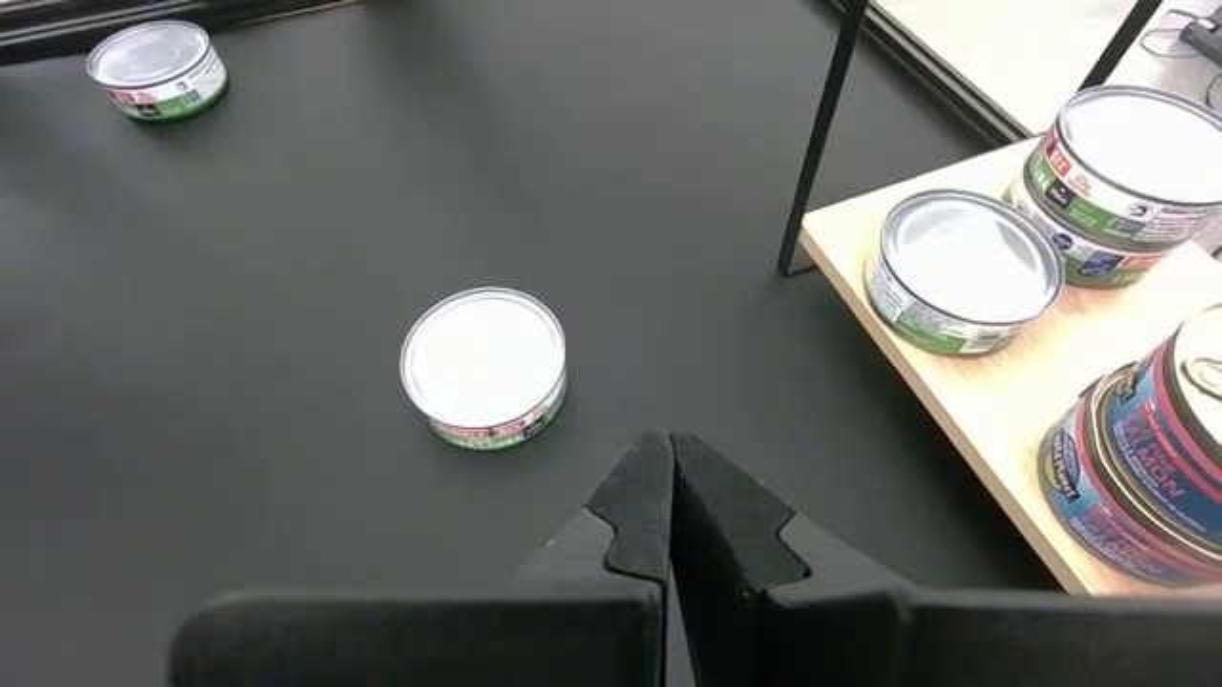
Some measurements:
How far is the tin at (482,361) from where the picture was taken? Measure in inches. Maybe 12.8 in.
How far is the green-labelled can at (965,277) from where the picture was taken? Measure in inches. Maybe 11.7 in.
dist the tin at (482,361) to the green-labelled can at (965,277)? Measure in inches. Looks like 9.6 in.
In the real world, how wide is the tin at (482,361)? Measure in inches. Looks like 3.4 in.
